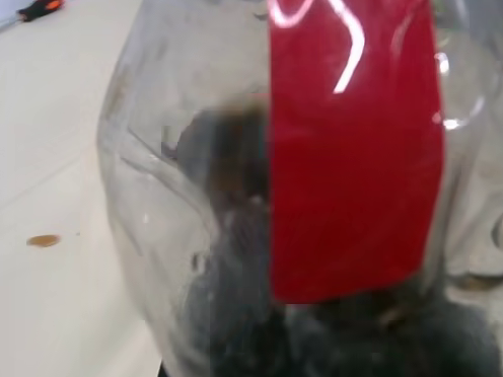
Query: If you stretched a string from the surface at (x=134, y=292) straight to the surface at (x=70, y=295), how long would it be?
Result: Roughly 39 mm.
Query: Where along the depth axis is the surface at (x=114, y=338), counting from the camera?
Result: Close to 235 mm.
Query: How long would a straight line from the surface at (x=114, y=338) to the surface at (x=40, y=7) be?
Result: My estimate is 674 mm.
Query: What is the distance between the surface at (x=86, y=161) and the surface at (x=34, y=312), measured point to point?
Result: roughly 153 mm
